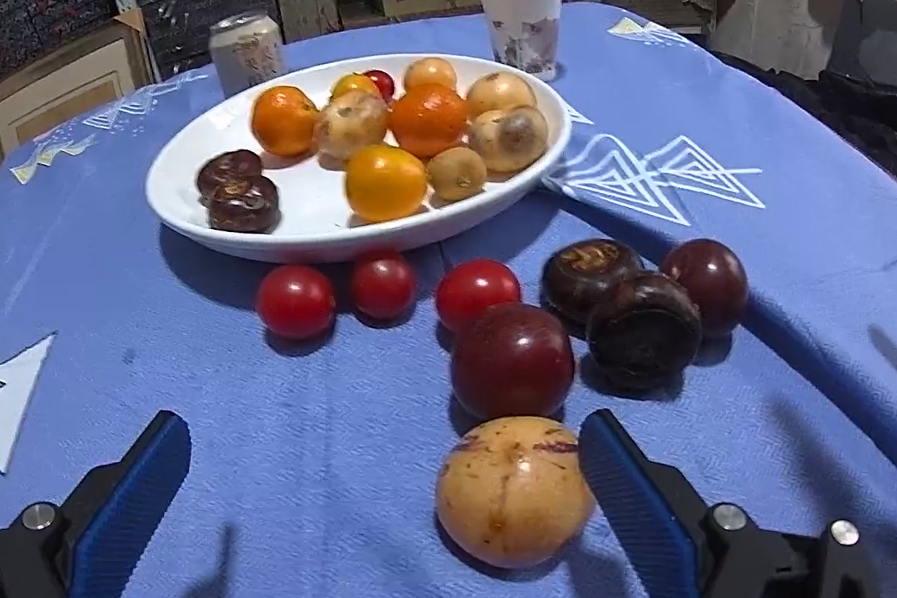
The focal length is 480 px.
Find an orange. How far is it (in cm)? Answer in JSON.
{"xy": [386, 180], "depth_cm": 20.9}
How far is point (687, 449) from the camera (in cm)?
13.1
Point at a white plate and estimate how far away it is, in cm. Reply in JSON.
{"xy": [312, 184], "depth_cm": 27.6}
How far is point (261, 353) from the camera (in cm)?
19.4
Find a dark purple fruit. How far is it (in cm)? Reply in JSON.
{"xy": [645, 328], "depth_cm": 13.6}
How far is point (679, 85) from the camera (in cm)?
33.8
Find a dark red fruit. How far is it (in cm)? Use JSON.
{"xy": [511, 367], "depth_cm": 13.4}
